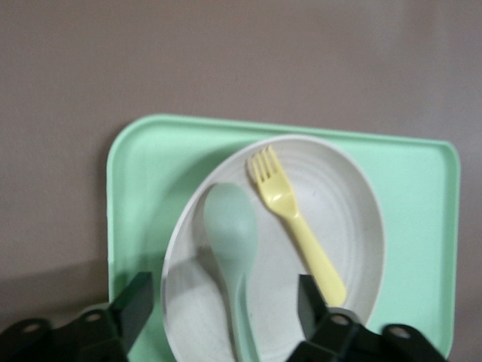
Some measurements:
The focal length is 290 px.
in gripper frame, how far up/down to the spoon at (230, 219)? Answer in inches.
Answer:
Move 1.5 inches up.
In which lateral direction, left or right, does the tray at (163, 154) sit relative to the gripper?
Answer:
Left, as far as I can tell.
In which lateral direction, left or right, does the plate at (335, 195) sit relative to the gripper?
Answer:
Right, as far as I can tell.
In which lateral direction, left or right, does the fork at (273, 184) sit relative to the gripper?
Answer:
Right, as far as I can tell.
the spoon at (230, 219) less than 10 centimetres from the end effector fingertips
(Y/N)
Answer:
Y
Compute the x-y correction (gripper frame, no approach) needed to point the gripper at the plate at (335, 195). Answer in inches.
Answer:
You'd move 3.5 inches right and 1.8 inches up.
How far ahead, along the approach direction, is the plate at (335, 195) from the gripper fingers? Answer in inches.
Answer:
3.4 inches more.
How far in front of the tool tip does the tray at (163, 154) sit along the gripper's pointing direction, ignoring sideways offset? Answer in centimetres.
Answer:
The tray at (163, 154) is 3.5 centimetres ahead.
